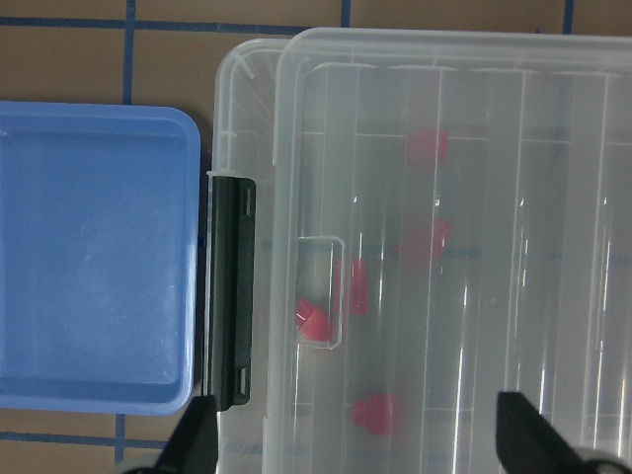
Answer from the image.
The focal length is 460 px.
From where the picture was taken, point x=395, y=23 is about 50.3 centimetres away.
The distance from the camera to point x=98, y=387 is 52.0 centimetres.
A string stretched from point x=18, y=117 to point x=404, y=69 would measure 41.3 centimetres.
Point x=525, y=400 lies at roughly 13.7 centimetres from the camera.
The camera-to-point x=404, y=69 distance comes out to 34.5 centimetres.
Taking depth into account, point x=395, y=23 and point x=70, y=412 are 57.5 centimetres apart.
